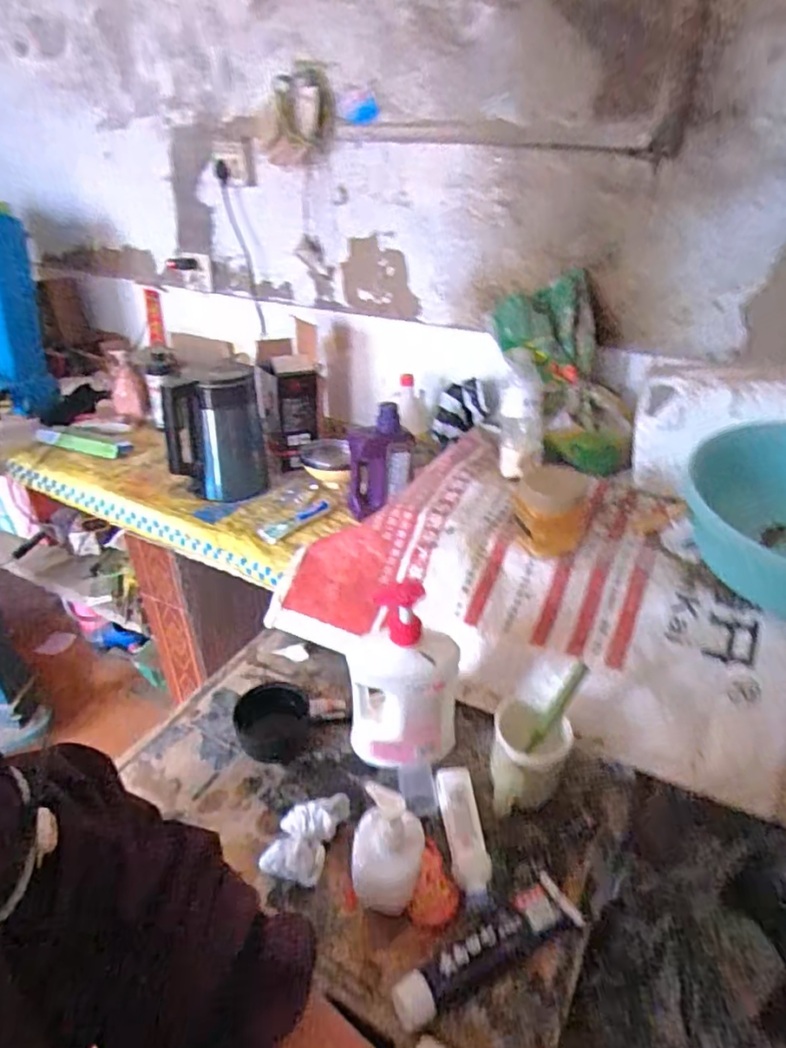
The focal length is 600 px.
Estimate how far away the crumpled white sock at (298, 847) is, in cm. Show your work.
Endpoints: (342, 793), (297, 886)
Real size ~ 11.0 cm
Size in pixels = sqrt((342 - 297)**2 + (886 - 793)**2) = 103 px
Distance from the camera = focal length * real size / size in pixels = 600 * 11.0 / 103 = 64.1 cm
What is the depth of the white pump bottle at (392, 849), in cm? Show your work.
Endpoints: (397, 792), (374, 912)
Real size ~ 11.4 cm
Size in pixels = sqrt((397 - 374)**2 + (912 - 792)**2) = 122 px
Distance from the camera = focal length * real size / size in pixels = 600 * 11.4 / 122 = 56.1 cm
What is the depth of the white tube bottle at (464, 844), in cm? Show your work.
Endpoints: (451, 767), (479, 904)
Real size ~ 14.8 cm
Size in pixels = sqrt((479 - 451)**2 + (904 - 767)**2) = 140 px
Distance from the camera = focal length * real size / size in pixels = 600 * 14.8 / 140 = 63.4 cm
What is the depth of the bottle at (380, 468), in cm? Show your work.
Endpoints: (380, 404), (381, 508)
Real size ~ 18.7 cm
Size in pixels = sqrt((381 - 380)**2 + (508 - 404)**2) = 104 px
Distance from the camera = focal length * real size / size in pixels = 600 * 18.7 / 104 = 107.9 cm
